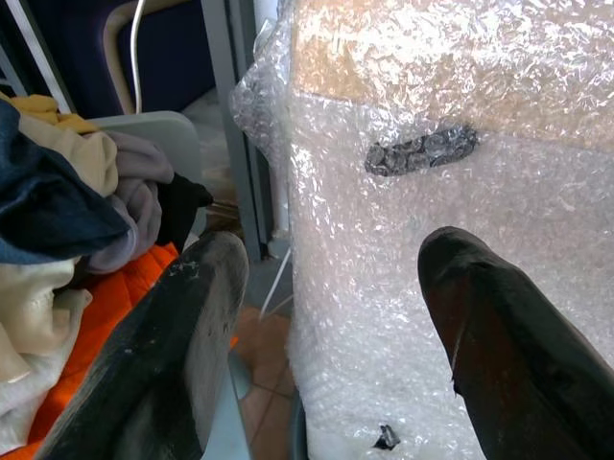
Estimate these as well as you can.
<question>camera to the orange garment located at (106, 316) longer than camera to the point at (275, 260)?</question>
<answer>No</answer>
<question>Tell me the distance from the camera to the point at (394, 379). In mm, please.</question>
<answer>266 millimetres</answer>
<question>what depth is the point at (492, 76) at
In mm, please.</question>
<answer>156 millimetres</answer>
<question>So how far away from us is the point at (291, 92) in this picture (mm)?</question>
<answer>200 millimetres</answer>
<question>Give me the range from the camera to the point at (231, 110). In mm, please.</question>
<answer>261 millimetres</answer>
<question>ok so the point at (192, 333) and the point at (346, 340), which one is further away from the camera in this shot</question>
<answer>The point at (346, 340)</answer>
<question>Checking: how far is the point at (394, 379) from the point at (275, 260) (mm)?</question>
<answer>832 millimetres</answer>
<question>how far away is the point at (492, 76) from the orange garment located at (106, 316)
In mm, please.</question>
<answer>269 millimetres</answer>
